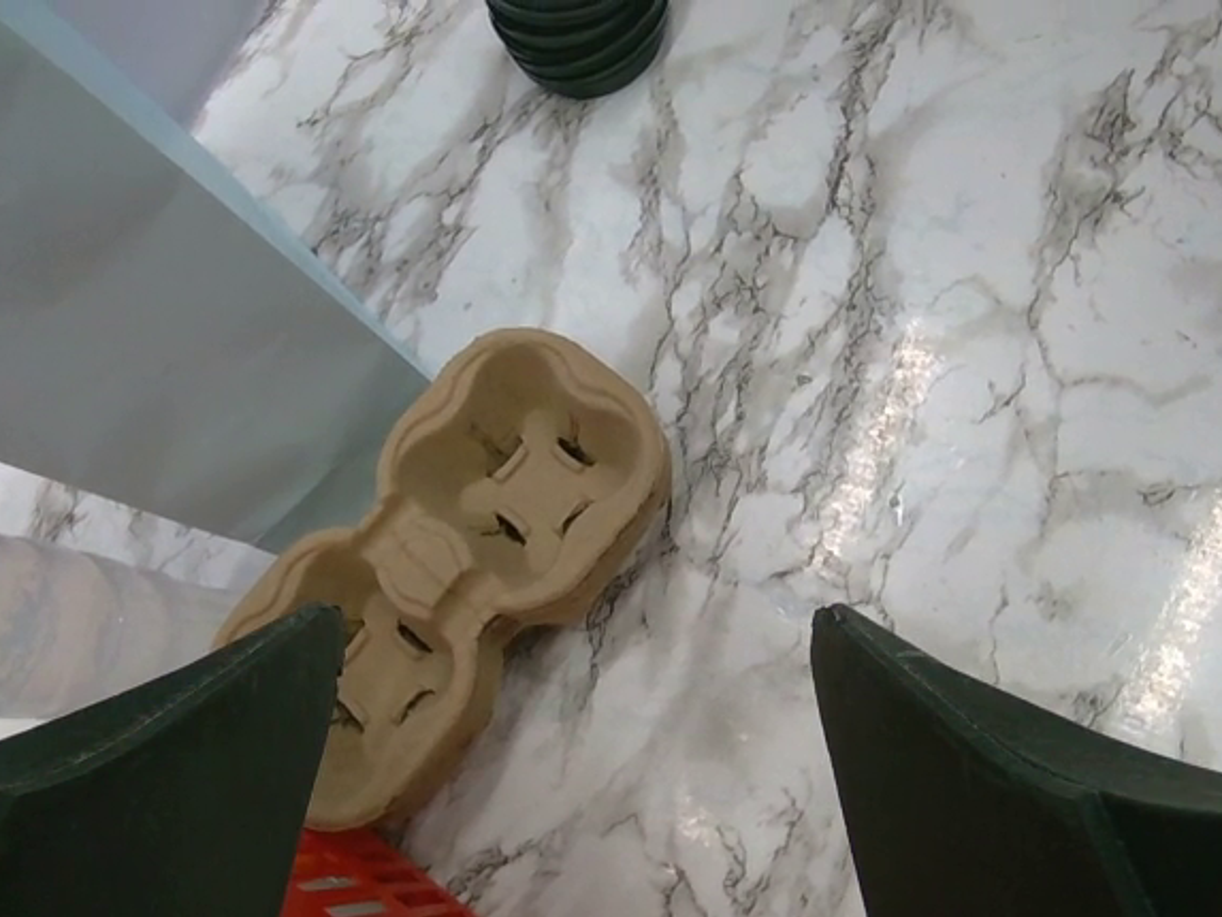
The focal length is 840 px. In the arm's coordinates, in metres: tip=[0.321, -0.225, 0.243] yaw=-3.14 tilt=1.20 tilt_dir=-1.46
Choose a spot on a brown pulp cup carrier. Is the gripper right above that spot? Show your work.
Brown pulp cup carrier: pixel (525, 468)
Going straight down, the gripper lands at: (736, 721)
Gap right in the picture ~ -0.085 m
Gap up in the picture ~ 0.110 m
Picture right, in the arm's axes = (cos(yaw), sin(yaw)) = (cos(-3.14), sin(-3.14)) = (-1.000, -0.002)
Picture up, in the arm's axes = (-sin(yaw), cos(yaw)) = (0.002, -1.000)
Move = gap right * picture right + gap up * picture up = -0.085 * (-1.000, -0.002) + 0.110 * (0.002, -1.000) = (0.085, -0.110) m
Goal = tip + move = (0.321, -0.225) + (0.085, -0.110) = (0.406, -0.335) m
Distance to move = sqrt(0.085**2 + (-0.110)**2) = 0.139 m
Lined up (within 0.02 m)? 0.139 >= 0.02, so no
